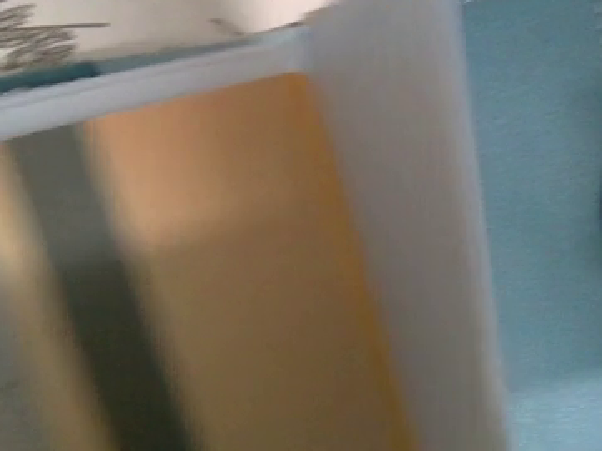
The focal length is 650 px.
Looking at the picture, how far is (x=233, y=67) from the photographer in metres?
0.118

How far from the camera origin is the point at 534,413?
12.8cm

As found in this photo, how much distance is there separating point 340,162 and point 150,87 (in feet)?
0.120

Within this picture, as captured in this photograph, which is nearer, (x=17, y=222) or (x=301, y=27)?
(x=17, y=222)

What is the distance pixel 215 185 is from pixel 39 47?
35mm

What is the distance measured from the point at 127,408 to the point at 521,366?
76 millimetres

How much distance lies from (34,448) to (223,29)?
77 millimetres

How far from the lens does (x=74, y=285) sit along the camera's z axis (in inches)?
4.09

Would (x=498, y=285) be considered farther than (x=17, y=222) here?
Yes

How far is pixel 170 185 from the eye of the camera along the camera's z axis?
0.112 meters

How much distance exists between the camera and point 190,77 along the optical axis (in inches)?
4.52

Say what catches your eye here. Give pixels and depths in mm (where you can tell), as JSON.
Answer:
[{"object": "striped tan card", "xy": [223, 355], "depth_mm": 113}, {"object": "pale clear sleeve", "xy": [441, 205]}]

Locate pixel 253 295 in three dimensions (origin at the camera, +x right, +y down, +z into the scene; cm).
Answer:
(-0.8, 1.3, 11.6)

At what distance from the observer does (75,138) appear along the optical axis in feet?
0.348

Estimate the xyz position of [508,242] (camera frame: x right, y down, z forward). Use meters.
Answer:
(0.040, 0.003, 0.125)

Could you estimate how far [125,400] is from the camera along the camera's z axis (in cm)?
10.5

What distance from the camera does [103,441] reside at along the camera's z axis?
10.3cm
